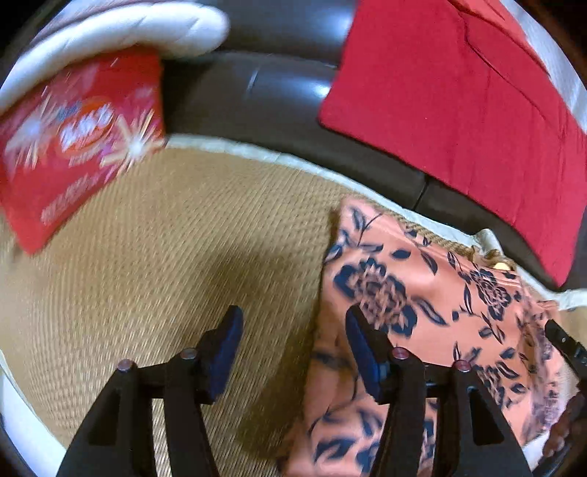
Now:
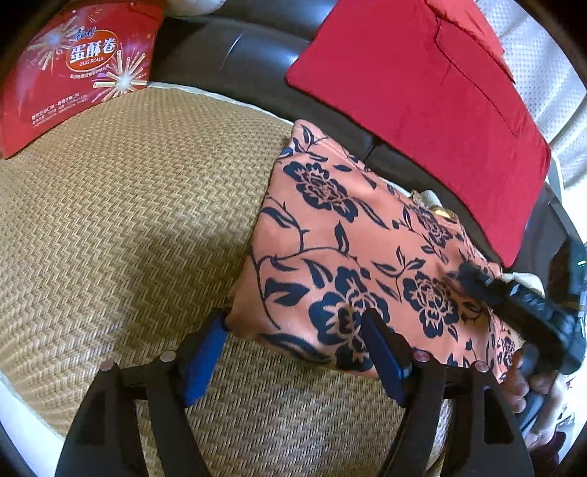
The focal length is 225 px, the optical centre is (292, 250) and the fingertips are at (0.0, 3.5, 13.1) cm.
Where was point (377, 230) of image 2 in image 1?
[436, 332]
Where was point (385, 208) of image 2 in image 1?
[446, 297]
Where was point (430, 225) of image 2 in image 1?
[490, 294]
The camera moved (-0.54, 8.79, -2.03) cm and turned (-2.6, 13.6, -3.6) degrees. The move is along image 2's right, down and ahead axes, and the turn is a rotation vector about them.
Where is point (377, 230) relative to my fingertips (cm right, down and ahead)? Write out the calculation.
Match in image 1: (436, 332)
Lens distortion: too large to triangulate
Estimated depth ≈ 21.3 cm
Right of the camera ≈ 8.6 cm
Down from the camera ≈ -2.0 cm
From the fingertips = (right, down, depth) − fingertips = (8.6, -2.0, 21.3) − (0.0, 3.5, 13.1) = (8.6, -5.5, 8.2) cm
If I closed now, would that point be between the fingertips? no
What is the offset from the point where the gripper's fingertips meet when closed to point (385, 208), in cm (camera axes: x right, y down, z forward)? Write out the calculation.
Match in image 1: (446, 297)
Lens distortion: too large to triangulate
Estimated depth ≈ 24.1 cm
Right of the camera ≈ 10.8 cm
Down from the camera ≈ -4.9 cm
From the fingertips = (right, down, depth) − fingertips = (10.8, -4.9, 24.1) − (0.0, 3.5, 13.1) = (10.8, -8.4, 11.0) cm
If I closed now, would that point be between the fingertips? no
